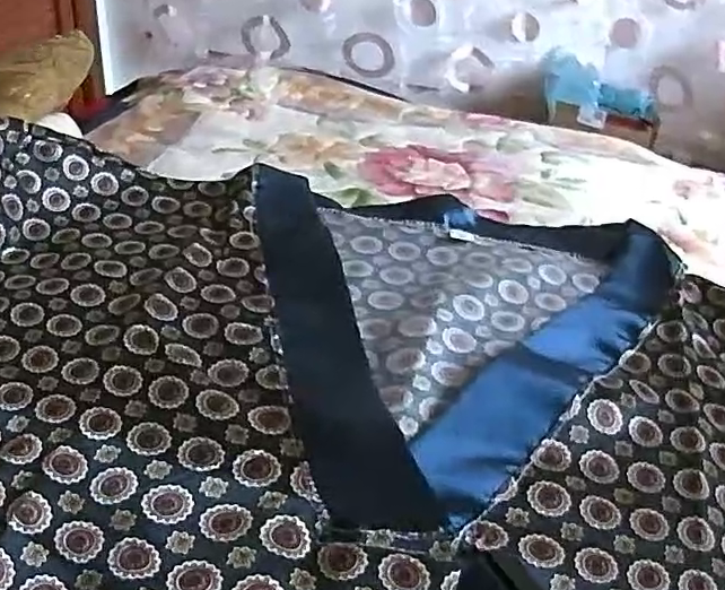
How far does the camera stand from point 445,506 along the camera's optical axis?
0.695 ft

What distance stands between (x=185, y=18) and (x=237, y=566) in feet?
7.190

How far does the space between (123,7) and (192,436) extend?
2.241 m

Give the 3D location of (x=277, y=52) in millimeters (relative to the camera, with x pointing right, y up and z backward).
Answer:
(-233, 754, -2101)

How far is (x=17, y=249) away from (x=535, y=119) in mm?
1898

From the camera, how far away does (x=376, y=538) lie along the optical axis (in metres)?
0.201

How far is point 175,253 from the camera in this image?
1.090 ft

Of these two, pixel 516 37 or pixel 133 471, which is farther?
pixel 516 37

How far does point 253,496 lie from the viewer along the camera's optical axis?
21.1 cm

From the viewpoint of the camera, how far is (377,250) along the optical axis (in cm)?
35.1

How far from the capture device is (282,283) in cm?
31.3

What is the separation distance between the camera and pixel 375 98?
4.780ft

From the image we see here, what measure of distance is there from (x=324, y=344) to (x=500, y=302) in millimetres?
90

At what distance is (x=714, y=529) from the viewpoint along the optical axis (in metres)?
0.219

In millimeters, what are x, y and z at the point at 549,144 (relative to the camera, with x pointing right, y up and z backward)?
(382, 297, -1354)

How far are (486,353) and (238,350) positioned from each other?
0.100 meters

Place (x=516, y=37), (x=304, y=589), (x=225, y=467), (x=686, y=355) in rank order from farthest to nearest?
(x=516, y=37) → (x=686, y=355) → (x=225, y=467) → (x=304, y=589)

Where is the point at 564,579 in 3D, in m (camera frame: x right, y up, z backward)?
(0.065, -0.081, -0.194)

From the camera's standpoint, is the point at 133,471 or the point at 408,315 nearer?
the point at 133,471

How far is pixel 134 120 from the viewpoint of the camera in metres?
1.191

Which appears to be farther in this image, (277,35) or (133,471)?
(277,35)

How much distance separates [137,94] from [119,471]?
126.7cm

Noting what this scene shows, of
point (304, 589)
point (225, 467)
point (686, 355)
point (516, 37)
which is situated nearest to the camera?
point (304, 589)
